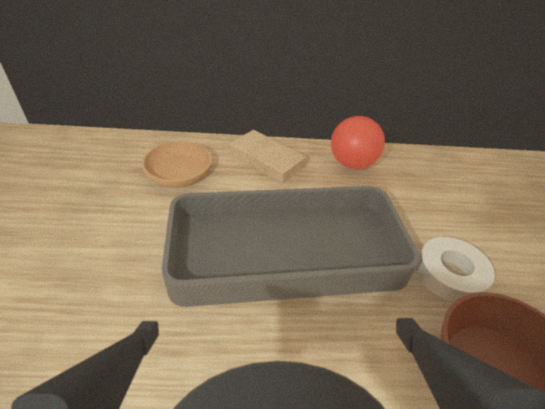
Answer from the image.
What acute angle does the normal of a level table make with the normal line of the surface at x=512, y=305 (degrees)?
77
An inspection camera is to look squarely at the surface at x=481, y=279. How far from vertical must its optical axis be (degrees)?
0
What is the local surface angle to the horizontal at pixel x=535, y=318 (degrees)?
77
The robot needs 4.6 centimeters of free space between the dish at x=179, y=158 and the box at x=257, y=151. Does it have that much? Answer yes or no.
no
